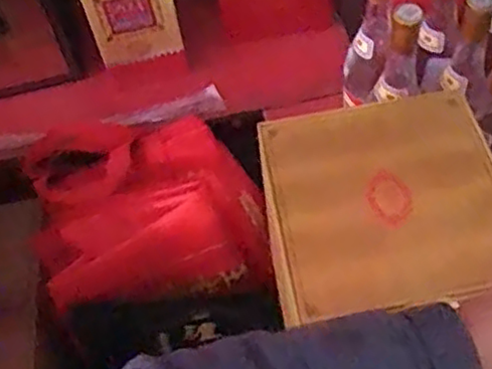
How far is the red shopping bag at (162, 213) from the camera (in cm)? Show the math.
Endpoints: (35, 245), (266, 218)
True span ≈ 29.1 cm
Apparent span = √((266 − 35)² + (245 − 218)²) = 233 px
Focal length ≈ 690 px
Depth = focal length × true span ÷ apparent span = 690 × 29.1 ÷ 233 = 86.2 cm
